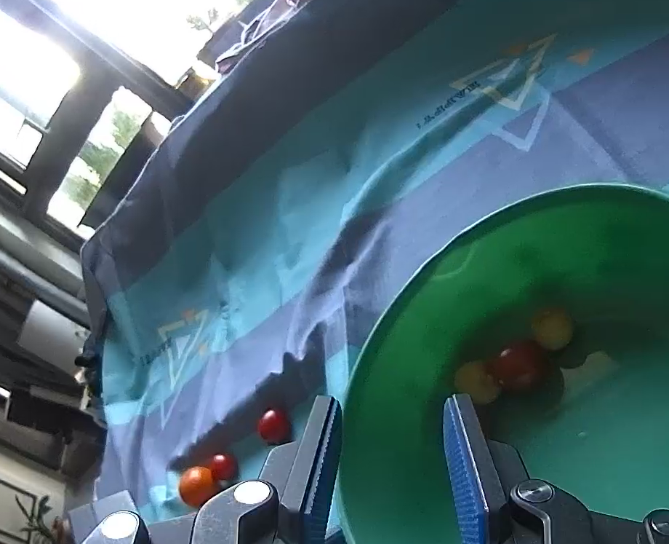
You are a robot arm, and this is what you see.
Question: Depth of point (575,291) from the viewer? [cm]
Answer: I'd say 22.3 cm.

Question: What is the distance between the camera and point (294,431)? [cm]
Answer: 37.2 cm, roughly.

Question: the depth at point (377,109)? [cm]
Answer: Point (377,109) sits about 54.4 cm away.

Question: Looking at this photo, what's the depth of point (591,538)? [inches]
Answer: Somewhere near 2.4 in.

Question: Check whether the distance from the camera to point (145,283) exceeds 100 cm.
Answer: No.

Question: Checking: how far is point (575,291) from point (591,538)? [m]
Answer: roughly 0.189 m

